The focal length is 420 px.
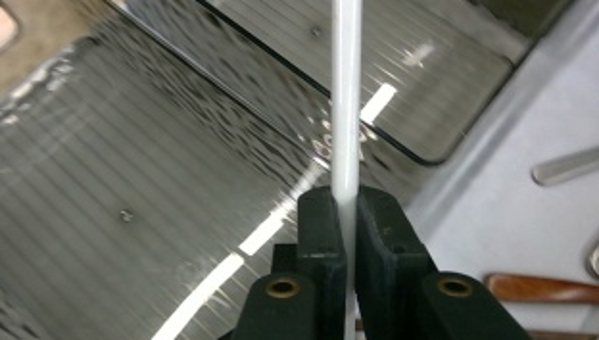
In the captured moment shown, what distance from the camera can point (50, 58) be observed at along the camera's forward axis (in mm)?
299

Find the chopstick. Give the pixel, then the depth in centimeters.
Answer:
[344,106], 8.9 centimeters

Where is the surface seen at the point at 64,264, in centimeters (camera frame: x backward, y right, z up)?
(-24.4, -13.8, -5.5)

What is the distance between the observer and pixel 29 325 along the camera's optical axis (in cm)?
22.4

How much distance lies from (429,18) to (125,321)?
291mm

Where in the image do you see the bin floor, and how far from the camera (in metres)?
[95,212], 0.257 metres

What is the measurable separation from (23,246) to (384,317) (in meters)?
0.252

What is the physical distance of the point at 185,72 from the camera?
21.8 cm

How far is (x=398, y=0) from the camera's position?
32.4 centimetres

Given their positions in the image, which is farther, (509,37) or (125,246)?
(509,37)

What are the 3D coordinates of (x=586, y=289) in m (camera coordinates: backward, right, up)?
(-0.230, 0.165, -0.068)

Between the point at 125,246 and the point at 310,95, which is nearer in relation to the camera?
the point at 310,95

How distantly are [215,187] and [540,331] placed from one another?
20.8cm

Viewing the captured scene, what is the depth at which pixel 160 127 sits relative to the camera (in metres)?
0.281

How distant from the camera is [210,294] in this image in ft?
0.775

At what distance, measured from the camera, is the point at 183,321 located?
0.756 feet

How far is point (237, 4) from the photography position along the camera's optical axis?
32.2cm

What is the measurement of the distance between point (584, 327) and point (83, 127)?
33.3 cm

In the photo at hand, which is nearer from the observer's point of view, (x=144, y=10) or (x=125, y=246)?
(x=125, y=246)
